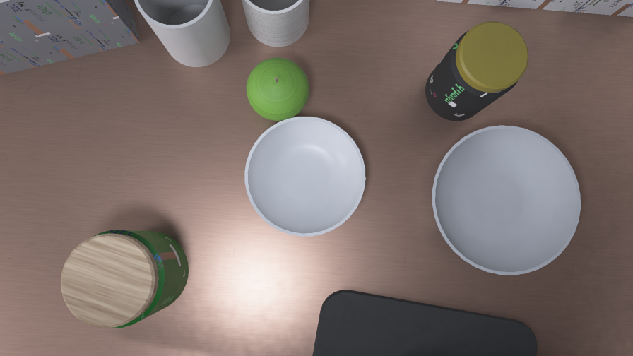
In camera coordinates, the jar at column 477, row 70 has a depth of 45.6 centimetres.
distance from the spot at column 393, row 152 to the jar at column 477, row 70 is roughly 14.2 centimetres
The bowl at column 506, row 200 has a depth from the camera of 56.6 centimetres.
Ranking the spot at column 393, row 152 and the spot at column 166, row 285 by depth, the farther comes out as the spot at column 393, row 152.
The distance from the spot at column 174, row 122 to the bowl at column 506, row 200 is 35.3 centimetres.
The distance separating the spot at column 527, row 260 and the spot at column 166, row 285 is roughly 34.2 centimetres.
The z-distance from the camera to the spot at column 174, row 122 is 56.9 centimetres.
